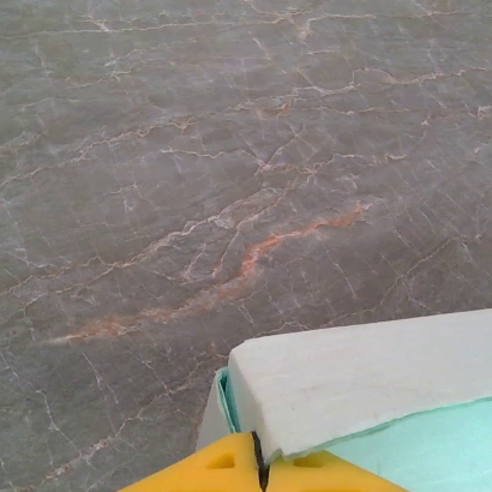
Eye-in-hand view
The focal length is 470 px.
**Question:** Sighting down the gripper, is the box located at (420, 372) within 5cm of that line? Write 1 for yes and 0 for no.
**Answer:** 1

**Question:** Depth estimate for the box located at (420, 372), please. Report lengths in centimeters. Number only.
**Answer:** 9.8

